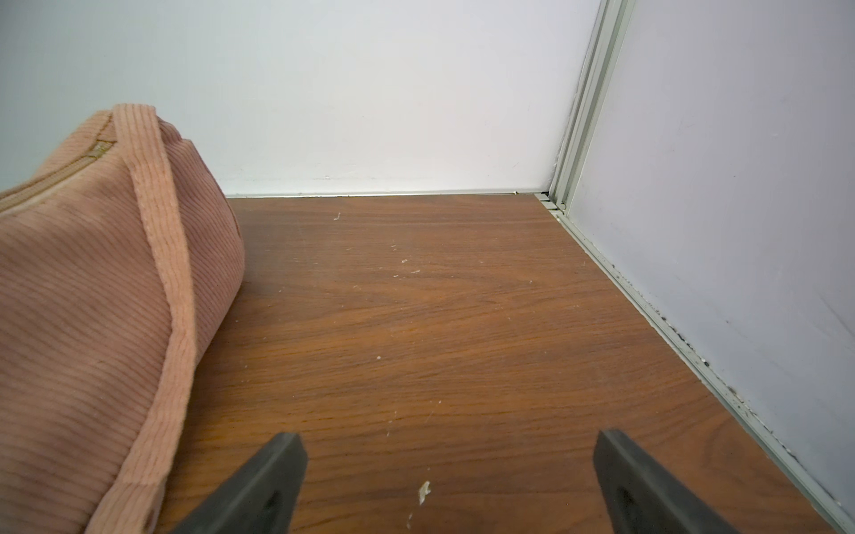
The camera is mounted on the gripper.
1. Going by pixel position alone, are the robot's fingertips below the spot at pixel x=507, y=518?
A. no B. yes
A
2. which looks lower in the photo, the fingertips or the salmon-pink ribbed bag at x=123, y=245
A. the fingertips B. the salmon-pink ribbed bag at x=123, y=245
A
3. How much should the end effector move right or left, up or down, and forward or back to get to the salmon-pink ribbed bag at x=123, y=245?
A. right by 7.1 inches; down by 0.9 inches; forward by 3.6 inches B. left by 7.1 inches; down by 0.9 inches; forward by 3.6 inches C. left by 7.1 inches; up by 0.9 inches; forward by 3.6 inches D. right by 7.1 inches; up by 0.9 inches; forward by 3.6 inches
C
